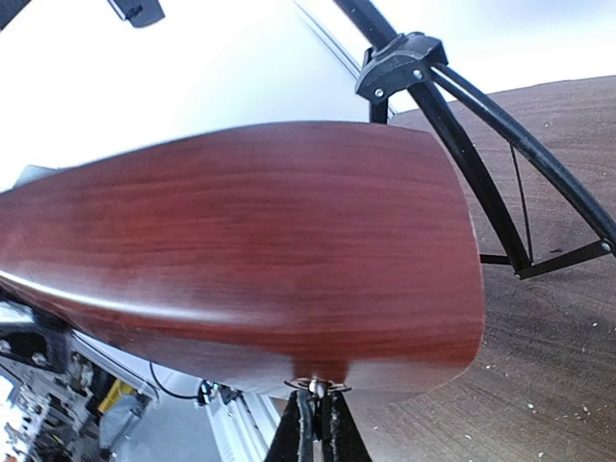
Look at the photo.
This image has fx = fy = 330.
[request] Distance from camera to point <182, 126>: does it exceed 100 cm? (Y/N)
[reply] N
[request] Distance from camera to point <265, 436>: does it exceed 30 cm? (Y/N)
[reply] Y
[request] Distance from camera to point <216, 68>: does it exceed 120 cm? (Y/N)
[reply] N
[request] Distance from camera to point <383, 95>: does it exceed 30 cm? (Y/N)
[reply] N
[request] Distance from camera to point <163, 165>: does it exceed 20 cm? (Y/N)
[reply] N
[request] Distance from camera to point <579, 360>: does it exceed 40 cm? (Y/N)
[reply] N
